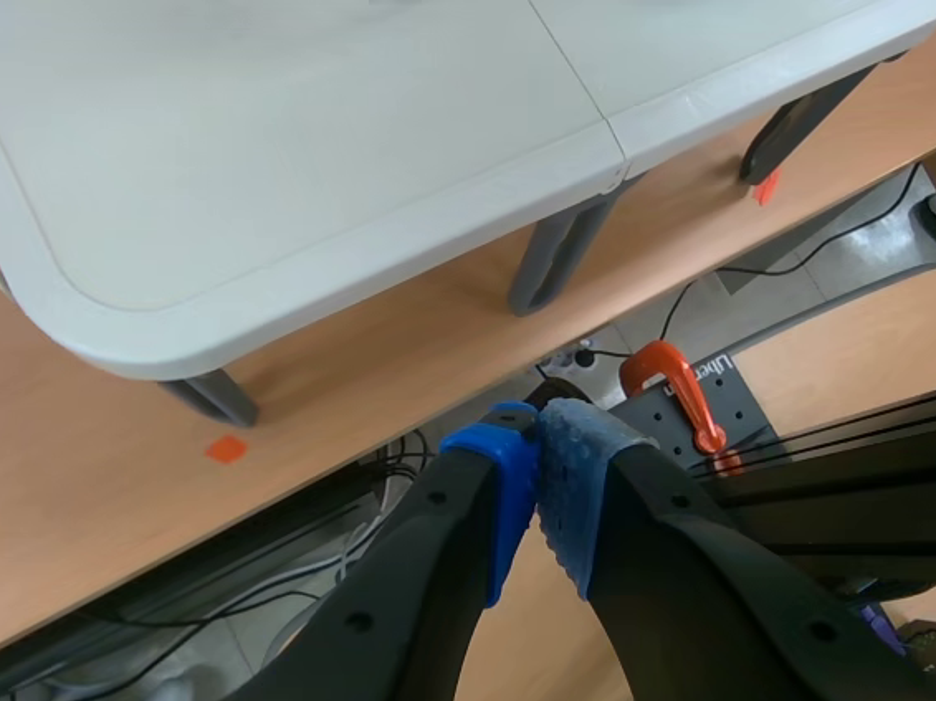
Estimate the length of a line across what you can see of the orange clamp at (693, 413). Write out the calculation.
True size ≈ 10.4 cm
Edges: (635, 354), (726, 446)
Size in the image = √((726 − 635)² + (446 − 354)²) = 129 px
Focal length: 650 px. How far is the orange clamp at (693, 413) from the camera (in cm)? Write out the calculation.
Distance from the camera = focal length × true size / size in the image = 650 × 10.4 / 129 = 52.4 cm
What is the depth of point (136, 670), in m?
1.048
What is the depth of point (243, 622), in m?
1.088
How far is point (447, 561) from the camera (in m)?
0.084
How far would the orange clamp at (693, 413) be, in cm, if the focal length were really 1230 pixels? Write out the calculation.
Distance from the camera = focal length × true size / size in the image = 1230 × 10.4 / 129 = 99.2 cm
